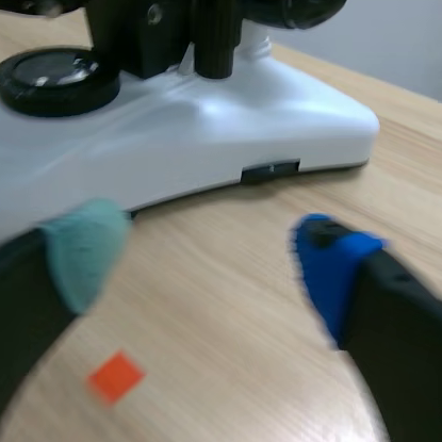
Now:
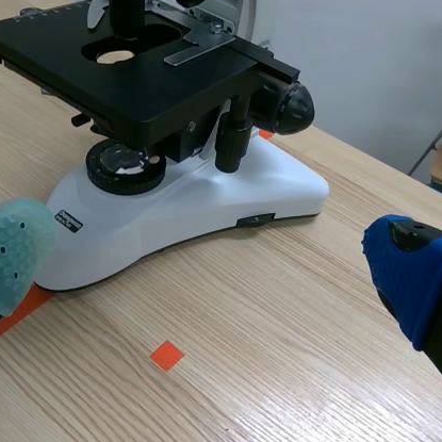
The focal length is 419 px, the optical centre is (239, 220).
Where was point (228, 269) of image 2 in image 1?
[230, 242]
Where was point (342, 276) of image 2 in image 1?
[409, 248]
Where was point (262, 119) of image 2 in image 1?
[266, 0]
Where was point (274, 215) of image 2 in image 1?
[298, 164]
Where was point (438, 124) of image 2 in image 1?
out of view
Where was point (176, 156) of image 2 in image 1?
[136, 67]
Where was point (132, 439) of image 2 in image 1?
out of view
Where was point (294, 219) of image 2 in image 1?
[331, 173]
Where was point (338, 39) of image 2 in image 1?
[376, 14]
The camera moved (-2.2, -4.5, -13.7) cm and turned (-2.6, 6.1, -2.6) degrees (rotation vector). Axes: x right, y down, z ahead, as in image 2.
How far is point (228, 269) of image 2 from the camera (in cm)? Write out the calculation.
Same point in image 1: (230, 242)
Lens distortion: small
With the camera's turn undone = (230, 242) rotated by (2.6, -6.1, 2.6) degrees = (185, 222)
Parallax in y = 222 - 269 = -47 px
Pixels from centre = 222 - 220 = 2 px
Depth = (focal length * move down - pixels from centre * move ahead) / parallax = (419 * (-4.5) - 2 * (-13.7)) / (-47) = (-1885.5 - (-27.4)) / (-47) = -1858.1 / (-47) = 39.5 cm
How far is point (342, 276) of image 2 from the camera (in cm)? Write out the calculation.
Same point in image 1: (409, 248)
Lens distortion: small
With the camera's turn undone = (409, 248) rotated by (2.6, -6.1, 2.6) degrees = (358, 235)
Parallax in y = 235 - 276 = -41 px
Pixels from centre = 235 - 220 = 15 px
Depth = (focal length * move down - pixels from centre * move ahead) / parallax = (419 * (-4.5) - 15 * (-13.7)) / (-41) = (-1885.5 - (-205.5)) / (-41) = -1680 / (-41) = 41.0 cm
